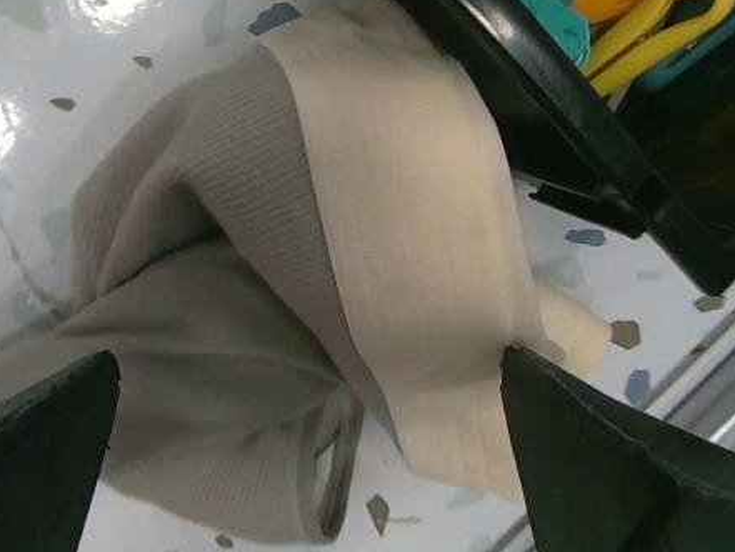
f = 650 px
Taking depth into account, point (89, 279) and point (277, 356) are 5.5cm apart.
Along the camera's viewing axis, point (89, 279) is 16.8cm out.
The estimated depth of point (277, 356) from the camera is 16.2cm.
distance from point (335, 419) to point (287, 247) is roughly 9.3cm
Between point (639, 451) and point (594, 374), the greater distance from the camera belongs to point (594, 374).
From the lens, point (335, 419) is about 21.3cm away.
